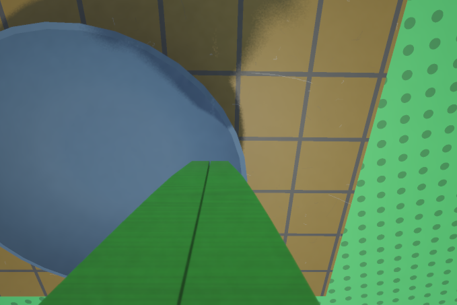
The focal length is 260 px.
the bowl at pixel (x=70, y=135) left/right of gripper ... left
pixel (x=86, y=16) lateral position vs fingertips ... left by 7.7 cm
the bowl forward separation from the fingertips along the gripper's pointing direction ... 6.3 cm
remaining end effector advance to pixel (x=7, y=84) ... 4.3 cm
